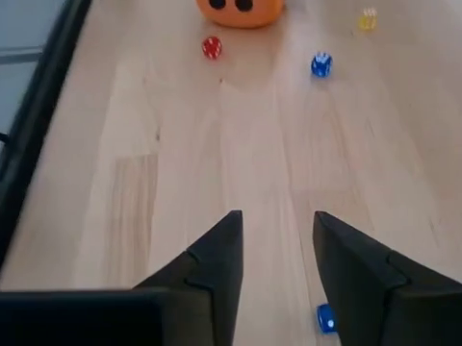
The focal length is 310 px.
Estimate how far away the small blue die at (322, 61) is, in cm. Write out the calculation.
Real span ≈ 1.9 cm
Edges: (318, 76), (325, 53)
Span in the image = √((325 - 318)² + (76 - 53)²) = 24 px
Distance = focal length × real span / span in the image = 310 × 1.9 / 24 = 24.5 cm
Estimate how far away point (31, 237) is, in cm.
20.3
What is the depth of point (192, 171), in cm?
22.4
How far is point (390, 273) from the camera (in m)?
0.064
